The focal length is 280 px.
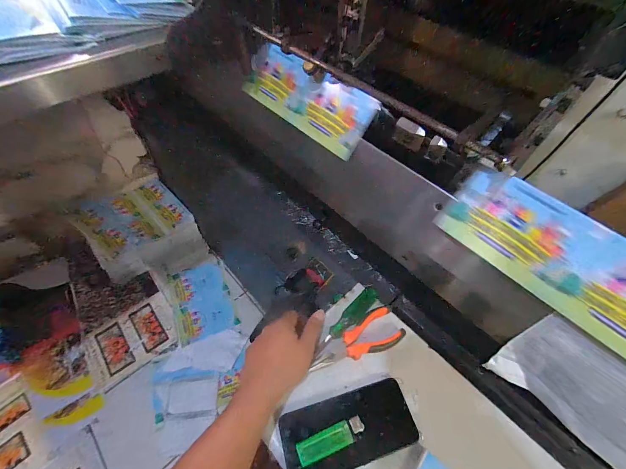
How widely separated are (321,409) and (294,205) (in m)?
0.47

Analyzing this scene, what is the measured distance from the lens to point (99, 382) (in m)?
0.94

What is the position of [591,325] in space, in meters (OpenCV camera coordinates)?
(0.337, 0.110, 0.344)

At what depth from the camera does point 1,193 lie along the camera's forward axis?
95.8cm

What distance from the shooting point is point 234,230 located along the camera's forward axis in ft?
3.99

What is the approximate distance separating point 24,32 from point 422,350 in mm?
689

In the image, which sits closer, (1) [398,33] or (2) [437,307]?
(1) [398,33]

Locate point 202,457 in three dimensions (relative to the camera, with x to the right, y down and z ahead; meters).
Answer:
(-0.104, 0.210, 0.268)

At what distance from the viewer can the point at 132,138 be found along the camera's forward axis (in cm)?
113.1

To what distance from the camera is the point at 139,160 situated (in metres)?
1.19

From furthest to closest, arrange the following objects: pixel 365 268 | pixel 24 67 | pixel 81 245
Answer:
1. pixel 81 245
2. pixel 365 268
3. pixel 24 67

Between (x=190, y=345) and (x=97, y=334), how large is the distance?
331 mm

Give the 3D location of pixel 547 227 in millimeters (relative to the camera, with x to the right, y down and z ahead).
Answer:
(295, -8, 358)

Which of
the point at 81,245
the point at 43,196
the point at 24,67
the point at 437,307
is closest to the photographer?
the point at 24,67

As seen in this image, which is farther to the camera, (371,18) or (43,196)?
(43,196)

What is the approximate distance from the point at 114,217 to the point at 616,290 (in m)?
1.46

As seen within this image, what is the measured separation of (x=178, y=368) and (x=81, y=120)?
93.0cm

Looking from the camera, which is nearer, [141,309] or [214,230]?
[141,309]

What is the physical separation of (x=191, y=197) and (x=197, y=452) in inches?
42.97

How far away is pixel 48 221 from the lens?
3.573 ft

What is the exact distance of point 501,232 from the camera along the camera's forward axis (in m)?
0.39

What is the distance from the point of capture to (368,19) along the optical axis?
433 mm

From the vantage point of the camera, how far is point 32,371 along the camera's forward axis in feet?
3.13
